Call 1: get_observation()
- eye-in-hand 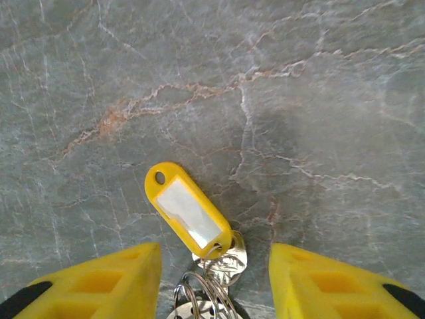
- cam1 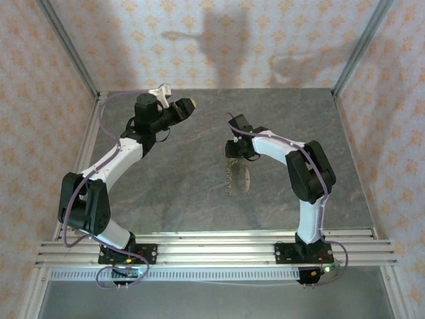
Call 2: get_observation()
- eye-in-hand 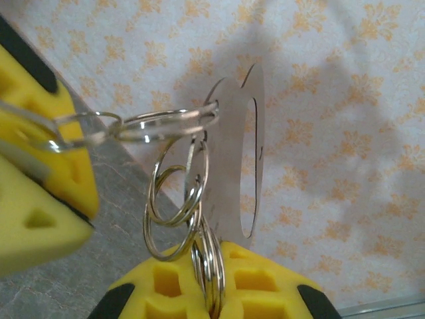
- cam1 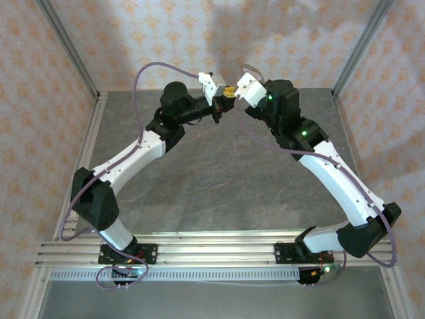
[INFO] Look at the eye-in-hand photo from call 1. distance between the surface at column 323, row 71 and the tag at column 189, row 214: 3.2 in
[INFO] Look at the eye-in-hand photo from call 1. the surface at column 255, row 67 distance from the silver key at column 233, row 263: 3.3 in
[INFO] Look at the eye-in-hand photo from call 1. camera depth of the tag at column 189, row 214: 4.5 in
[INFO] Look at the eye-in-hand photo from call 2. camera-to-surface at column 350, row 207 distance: 19.4 in
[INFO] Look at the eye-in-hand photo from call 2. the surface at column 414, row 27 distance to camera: 14.0 in
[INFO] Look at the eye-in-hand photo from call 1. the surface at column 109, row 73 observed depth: 4.7 in
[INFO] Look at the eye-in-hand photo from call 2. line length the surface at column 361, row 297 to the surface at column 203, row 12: 26.2 in
